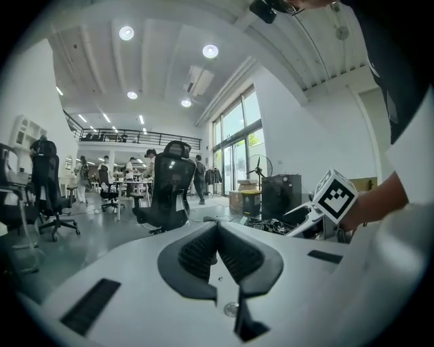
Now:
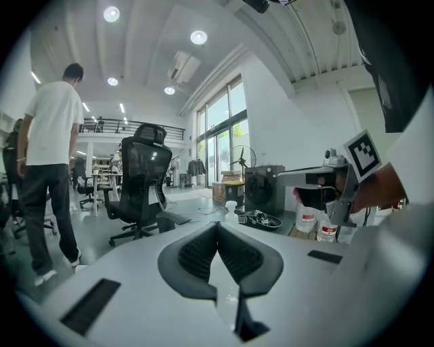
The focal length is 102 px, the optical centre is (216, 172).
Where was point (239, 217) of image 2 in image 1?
[256, 225]
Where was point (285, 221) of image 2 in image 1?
hidden
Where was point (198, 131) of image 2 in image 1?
[214, 140]
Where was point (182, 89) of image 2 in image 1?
[198, 101]
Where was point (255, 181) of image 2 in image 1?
[272, 190]
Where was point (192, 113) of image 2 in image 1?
[208, 124]
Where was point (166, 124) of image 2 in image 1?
[183, 135]
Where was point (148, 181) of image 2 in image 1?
[176, 190]
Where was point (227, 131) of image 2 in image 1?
[243, 141]
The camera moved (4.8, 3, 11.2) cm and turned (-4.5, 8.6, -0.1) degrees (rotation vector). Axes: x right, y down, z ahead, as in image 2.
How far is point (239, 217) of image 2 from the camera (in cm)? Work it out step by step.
Match in image 1: (256, 225)
Lens distortion: too large to triangulate
Depth ≈ 149.8 cm
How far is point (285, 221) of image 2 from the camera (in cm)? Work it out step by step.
Match in image 1: hidden, so can't triangulate
Depth ≈ 135.3 cm
